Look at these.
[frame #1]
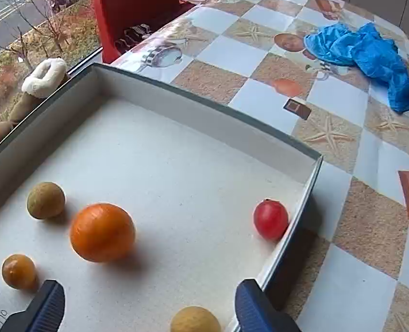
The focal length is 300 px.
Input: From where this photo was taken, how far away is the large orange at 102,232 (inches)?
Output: 5.9 in.
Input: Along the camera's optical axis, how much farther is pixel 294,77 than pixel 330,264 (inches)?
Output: 4.7 in.
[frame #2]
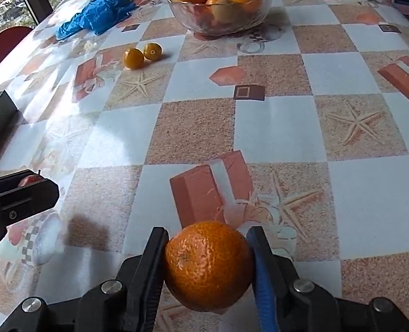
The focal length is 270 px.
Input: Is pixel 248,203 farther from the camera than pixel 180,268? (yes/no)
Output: Yes.
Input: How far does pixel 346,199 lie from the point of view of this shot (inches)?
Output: 5.7 in.
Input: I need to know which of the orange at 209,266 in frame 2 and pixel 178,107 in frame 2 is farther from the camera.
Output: Pixel 178,107 in frame 2.
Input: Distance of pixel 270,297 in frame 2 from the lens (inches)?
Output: 2.9 in.
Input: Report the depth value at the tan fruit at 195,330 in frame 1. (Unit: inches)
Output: 5.1 in.
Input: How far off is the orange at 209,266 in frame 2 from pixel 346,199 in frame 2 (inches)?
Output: 4.0 in.
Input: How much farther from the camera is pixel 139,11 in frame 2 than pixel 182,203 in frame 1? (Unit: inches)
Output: 7.7 in.
